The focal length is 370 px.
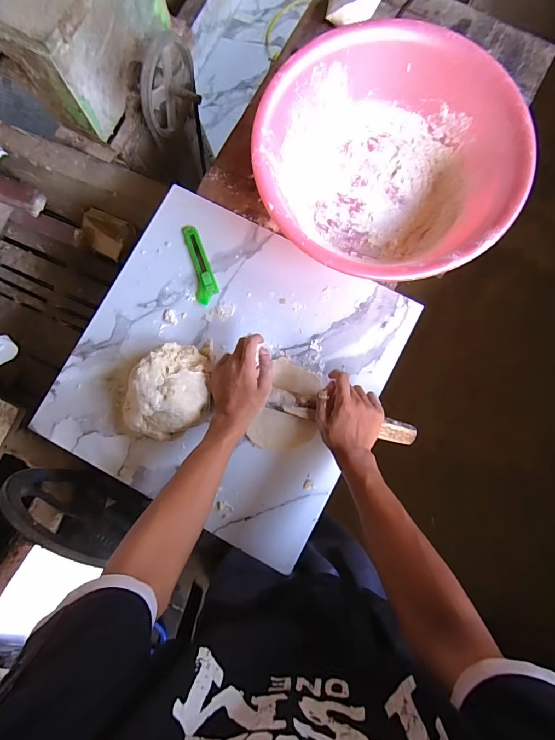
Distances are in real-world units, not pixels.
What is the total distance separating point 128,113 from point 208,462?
0.886 metres

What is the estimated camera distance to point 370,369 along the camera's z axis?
24.17 inches

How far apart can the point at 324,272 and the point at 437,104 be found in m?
0.350

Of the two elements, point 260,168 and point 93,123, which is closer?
point 260,168

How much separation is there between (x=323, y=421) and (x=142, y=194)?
0.838 m

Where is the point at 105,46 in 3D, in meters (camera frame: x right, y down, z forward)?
(-0.354, -0.666, 0.753)

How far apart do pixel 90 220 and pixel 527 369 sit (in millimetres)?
1885

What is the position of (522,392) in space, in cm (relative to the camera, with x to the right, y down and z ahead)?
(115.1, 10.7, 171.9)

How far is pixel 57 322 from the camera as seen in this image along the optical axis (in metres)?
1.042

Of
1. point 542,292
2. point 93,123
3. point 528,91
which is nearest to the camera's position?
point 528,91

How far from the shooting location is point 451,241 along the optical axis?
0.590 metres

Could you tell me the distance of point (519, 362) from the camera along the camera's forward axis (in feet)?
5.736

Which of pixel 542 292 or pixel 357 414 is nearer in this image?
pixel 357 414

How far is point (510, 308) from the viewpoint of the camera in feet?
5.647

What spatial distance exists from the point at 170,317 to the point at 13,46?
0.594 meters

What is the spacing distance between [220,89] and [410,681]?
2022 millimetres

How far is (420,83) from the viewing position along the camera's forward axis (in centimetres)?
62.5

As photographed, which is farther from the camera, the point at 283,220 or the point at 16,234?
the point at 16,234

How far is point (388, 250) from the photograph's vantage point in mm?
643

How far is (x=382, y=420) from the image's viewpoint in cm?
54.5

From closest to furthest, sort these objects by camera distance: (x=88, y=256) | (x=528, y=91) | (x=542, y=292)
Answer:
(x=528, y=91)
(x=88, y=256)
(x=542, y=292)

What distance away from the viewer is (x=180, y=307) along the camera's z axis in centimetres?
63.1

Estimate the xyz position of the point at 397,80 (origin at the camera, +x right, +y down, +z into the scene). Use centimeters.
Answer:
(20.6, -49.7, 62.9)
